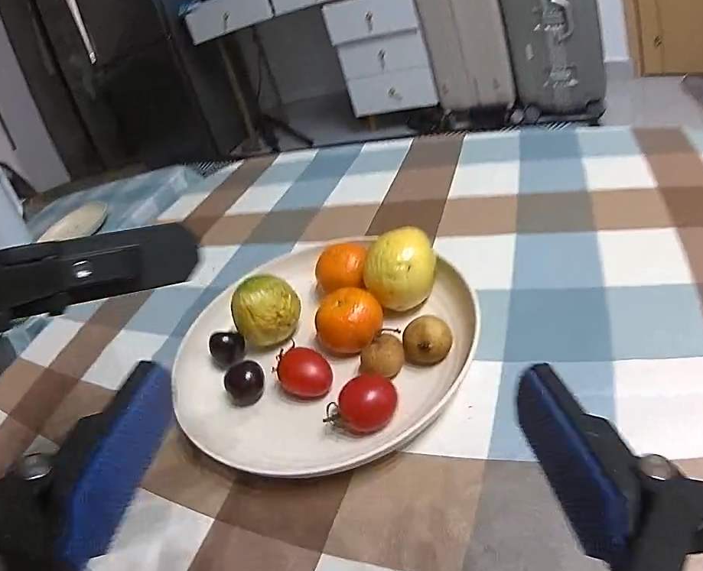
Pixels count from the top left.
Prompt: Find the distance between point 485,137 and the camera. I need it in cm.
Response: 50.4 centimetres.

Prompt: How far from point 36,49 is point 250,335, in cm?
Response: 286.9 centimetres.

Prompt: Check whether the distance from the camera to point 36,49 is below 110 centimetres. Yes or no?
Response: No.

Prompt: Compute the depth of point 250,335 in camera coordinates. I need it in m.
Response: 0.299 metres.

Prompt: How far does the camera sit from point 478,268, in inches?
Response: 13.0 inches.

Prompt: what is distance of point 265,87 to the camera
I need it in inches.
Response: 85.9 inches.

